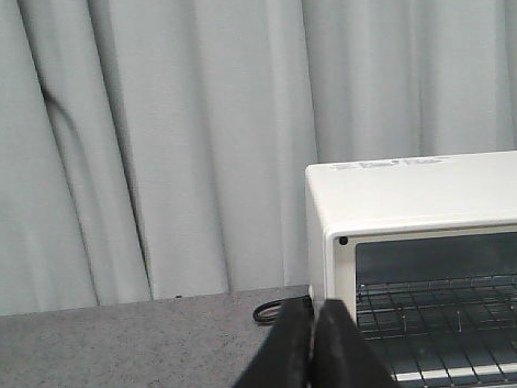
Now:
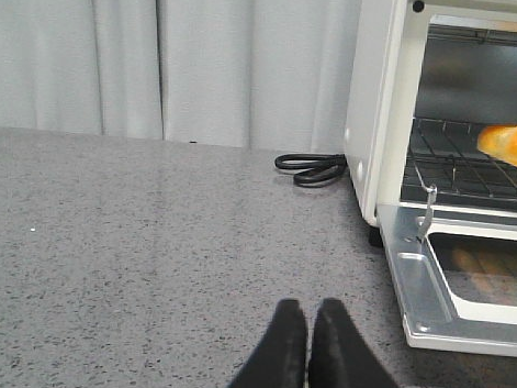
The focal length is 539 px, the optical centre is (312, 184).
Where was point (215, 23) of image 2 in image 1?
[183, 197]
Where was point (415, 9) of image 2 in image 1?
[341, 242]
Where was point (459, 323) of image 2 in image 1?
out of view
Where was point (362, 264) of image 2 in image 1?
out of view
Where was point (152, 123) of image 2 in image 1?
[139, 287]
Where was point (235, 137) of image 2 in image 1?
[216, 285]
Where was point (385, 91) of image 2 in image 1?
hidden
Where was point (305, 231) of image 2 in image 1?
out of view
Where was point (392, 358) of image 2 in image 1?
out of view
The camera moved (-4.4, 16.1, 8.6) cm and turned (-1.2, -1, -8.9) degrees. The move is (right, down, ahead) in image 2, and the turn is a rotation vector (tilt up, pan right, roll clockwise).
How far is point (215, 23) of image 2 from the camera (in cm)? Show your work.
Match in image 1: (183, 197)
Lens distortion: small
With the camera's turn undone = (183, 197) rotated by (1.2, 1, 8.9) degrees = (193, 166)
Parallax in y = 166 - 23 = 143 px
Pixels from centre = 166 - 184 = -18 px
Depth = (focal length * move down - pixels from centre * move ahead) / parallax = (539 * 16.1 - (-18) * 8.6) / 143 = (8677.9 - (-154.8)) / 143 = 8832.7 / 143 = 61.8 cm
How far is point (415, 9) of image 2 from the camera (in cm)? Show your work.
Match in image 1: (341, 242)
Lens distortion: small
With the camera's turn undone = (341, 242) rotated by (1.2, 1, 8.9) degrees = (342, 235)
Parallax in y = 235 - 9 = 226 px
Pixels from centre = 235 - 184 = 51 px
Depth = (focal length * move down - pixels from centre * move ahead) / parallax = (539 * 16.1 - 51 * 8.6) / 226 = (8677.9 - 438.6) / 226 = 8239.3 / 226 = 36.5 cm
